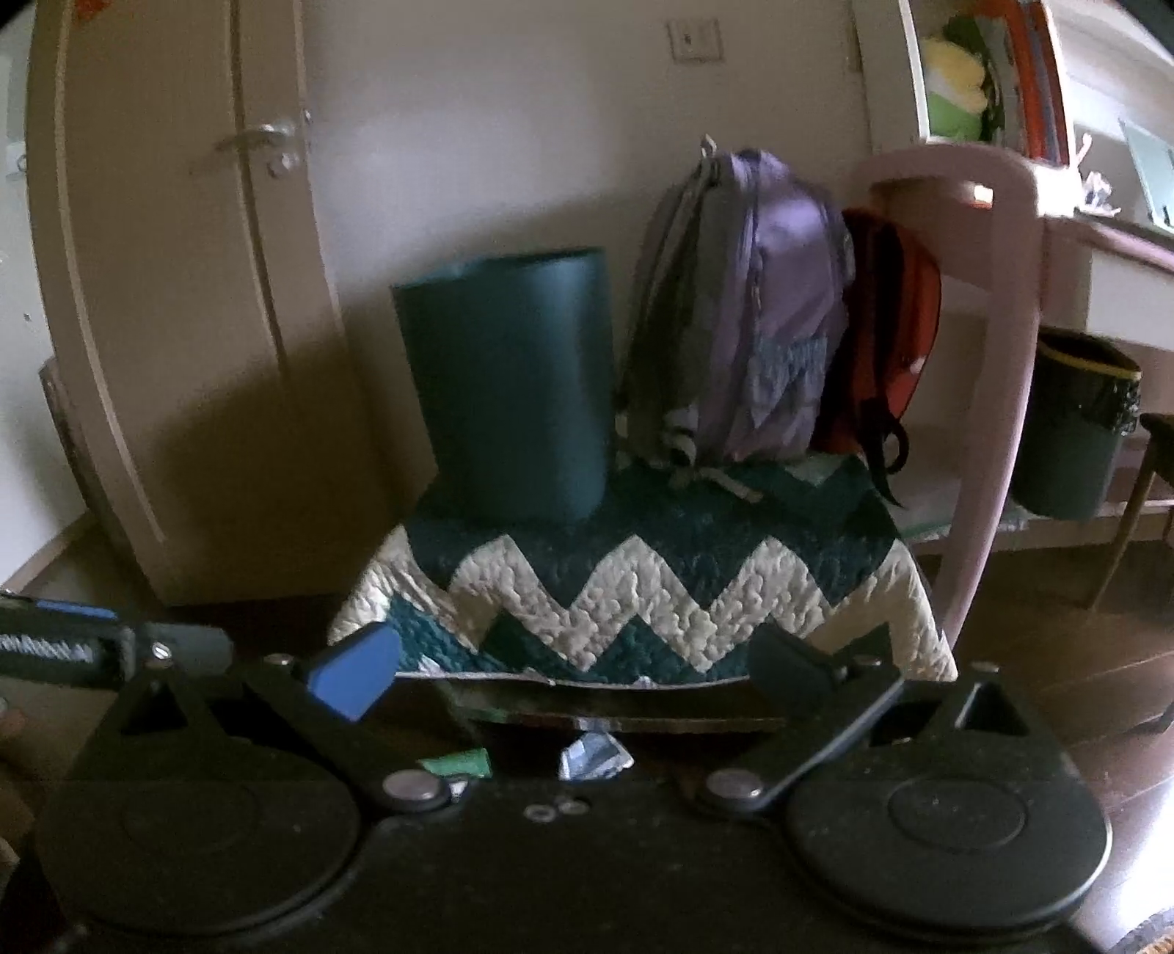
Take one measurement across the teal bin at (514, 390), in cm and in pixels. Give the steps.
Physical size ≈ 21.6 cm
Opposite edges: (419, 402), (614, 382)
Size in the image = √((614 − 419)² + (402 − 382)²) = 196 px
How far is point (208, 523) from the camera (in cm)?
105.1
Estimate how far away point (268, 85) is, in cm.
62.5
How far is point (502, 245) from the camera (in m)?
0.868
